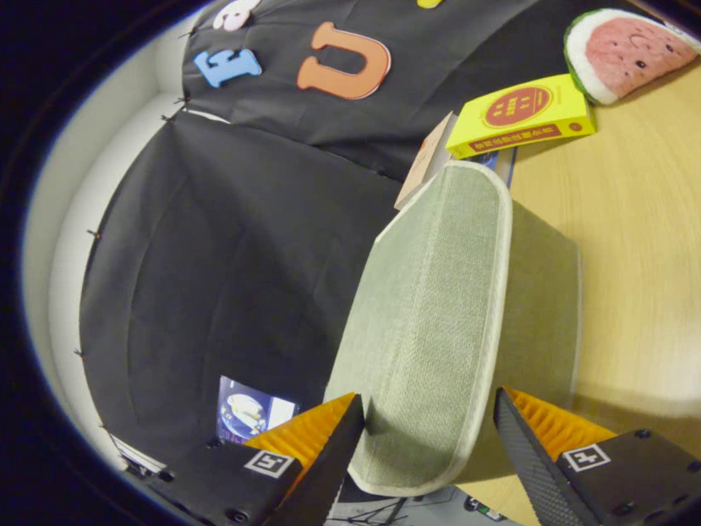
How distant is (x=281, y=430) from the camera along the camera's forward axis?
0.098 metres

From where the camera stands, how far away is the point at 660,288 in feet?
0.343

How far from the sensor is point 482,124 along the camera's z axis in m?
0.367

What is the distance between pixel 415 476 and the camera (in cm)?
9.3

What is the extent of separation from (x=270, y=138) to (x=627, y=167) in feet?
3.827

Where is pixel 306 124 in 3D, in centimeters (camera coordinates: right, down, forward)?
(-21.7, -61.7, 94.1)

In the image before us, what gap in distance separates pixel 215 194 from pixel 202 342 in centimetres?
67.3

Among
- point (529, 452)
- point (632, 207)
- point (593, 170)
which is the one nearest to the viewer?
point (529, 452)

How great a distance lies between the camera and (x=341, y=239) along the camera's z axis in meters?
1.000

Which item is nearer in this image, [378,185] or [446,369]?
[446,369]

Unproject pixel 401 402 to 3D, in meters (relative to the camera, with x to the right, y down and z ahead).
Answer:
(0.020, 0.077, 0.115)

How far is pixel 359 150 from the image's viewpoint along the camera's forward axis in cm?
97.6

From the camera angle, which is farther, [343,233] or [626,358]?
[343,233]

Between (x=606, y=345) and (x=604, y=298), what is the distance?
52mm

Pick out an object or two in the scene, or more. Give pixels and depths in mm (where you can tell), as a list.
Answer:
- wooden table (666,291)
- yellow box (523,115): 295 mm
- watermelon plush toy (628,52)
- green fabric storage box (438,324): 126 mm

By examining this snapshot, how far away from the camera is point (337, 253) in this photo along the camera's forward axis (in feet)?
3.281

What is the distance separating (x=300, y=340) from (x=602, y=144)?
1073 millimetres

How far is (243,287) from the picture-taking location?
991mm
